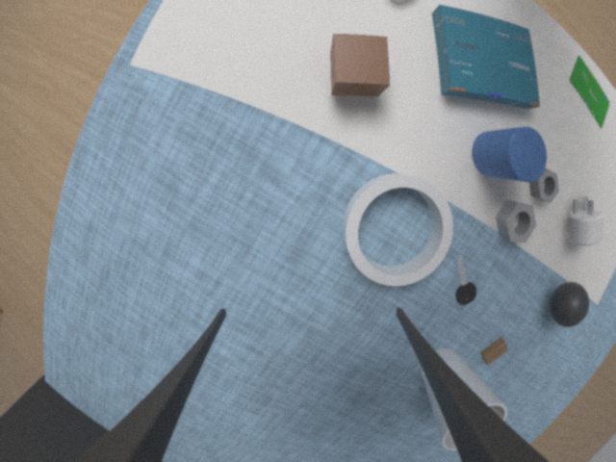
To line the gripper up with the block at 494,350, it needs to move 0.22m right.
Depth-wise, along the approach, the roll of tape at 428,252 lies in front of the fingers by 0.12m.
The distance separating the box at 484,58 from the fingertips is 0.26m.
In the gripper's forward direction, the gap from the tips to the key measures 0.13m.
